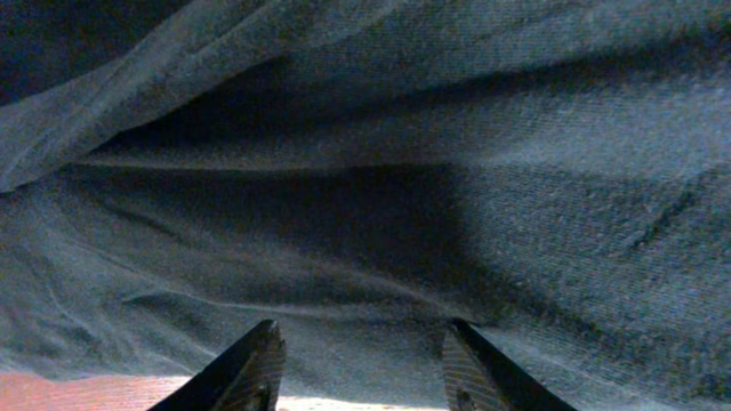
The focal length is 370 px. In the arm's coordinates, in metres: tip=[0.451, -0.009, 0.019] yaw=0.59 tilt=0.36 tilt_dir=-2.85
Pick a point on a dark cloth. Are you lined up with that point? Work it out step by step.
Dark cloth: pixel (354, 169)
Spot straight below the gripper: (371, 321)
Gap right in the image ≈ -0.007 m
Gap up in the image ≈ 0.041 m
Image right, in the arm's axes = (cos(yaw), sin(yaw)) = (cos(0.59), sin(0.59)) = (0.831, 0.556)
Image up, in the arm's axes = (-sin(yaw), cos(yaw)) = (-0.556, 0.831)
Move = gap right * image right + gap up * image up = -0.007 * (0.831, 0.556) + 0.041 * (-0.556, 0.831) = (-0.029, 0.030) m
Goal = tip + move = (0.451, -0.009) + (-0.029, 0.030) = (0.422, 0.021) m
Length of the move = sqrt((-0.029)^2 + 0.030^2) = 0.042 m
Lined up (within 0.02 m)? 0.042 >= 0.02, so no
